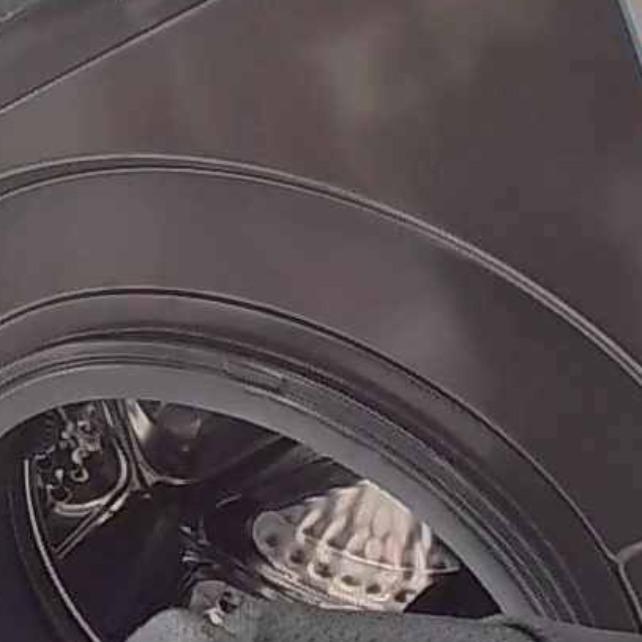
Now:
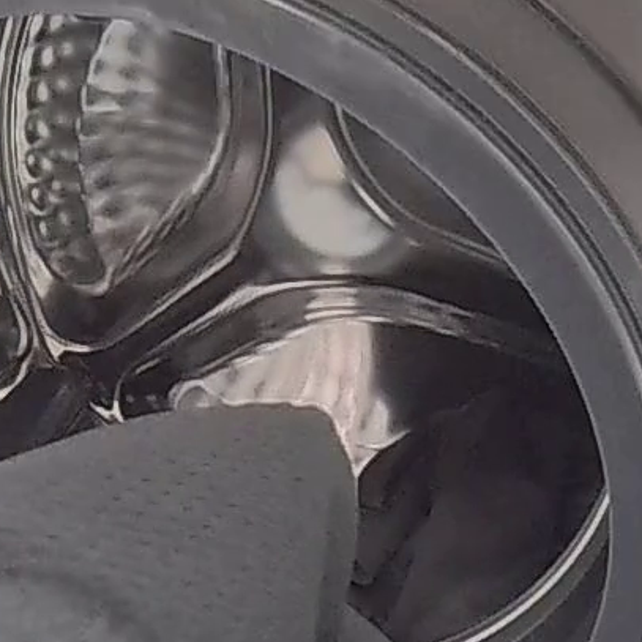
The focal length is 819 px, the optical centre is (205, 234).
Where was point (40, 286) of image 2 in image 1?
[141, 429]
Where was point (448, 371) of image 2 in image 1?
hidden
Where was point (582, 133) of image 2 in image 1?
[523, 509]
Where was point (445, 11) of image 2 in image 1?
[439, 436]
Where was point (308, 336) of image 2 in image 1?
[370, 485]
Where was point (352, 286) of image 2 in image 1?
hidden
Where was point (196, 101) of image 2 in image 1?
hidden
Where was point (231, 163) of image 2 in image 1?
hidden
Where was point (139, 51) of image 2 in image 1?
hidden
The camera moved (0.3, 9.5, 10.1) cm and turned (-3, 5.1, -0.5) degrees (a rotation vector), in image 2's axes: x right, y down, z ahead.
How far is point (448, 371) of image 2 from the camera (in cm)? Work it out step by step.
Same point in image 1: hidden, so can't triangulate
Depth ≈ 47.7 cm
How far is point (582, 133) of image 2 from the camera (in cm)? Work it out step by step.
Same point in image 1: (523, 509)
Lens distortion: too large to triangulate
Depth ≈ 15.2 cm
